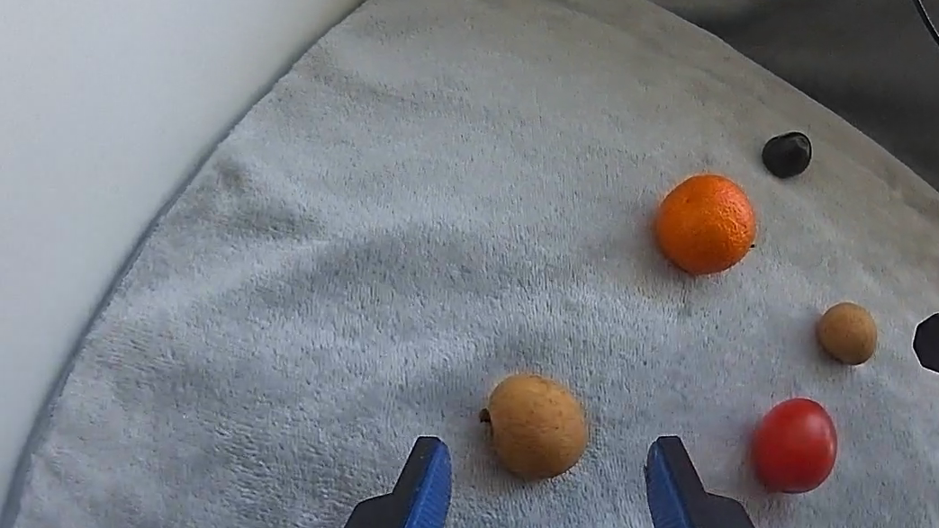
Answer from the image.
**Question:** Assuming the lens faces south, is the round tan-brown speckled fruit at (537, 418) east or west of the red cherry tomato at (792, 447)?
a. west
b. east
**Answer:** b

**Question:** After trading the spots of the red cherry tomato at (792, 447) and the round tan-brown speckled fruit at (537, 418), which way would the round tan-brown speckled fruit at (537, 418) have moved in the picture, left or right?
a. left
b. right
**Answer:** b

